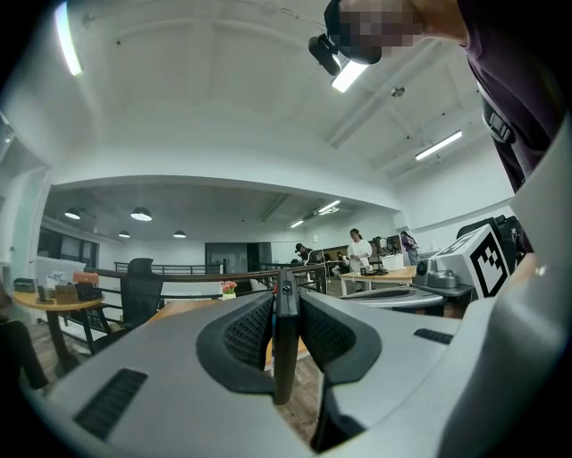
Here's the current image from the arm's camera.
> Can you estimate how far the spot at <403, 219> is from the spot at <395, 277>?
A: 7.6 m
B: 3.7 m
B
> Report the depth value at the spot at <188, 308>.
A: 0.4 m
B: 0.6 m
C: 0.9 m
C
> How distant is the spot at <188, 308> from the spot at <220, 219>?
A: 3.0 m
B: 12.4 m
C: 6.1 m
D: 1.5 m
C
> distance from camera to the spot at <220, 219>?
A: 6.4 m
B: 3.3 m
A
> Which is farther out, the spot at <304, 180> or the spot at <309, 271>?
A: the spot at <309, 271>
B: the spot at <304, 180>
B
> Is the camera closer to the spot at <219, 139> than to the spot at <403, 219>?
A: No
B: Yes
B
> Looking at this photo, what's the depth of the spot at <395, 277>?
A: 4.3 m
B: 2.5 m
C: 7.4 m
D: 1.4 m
D
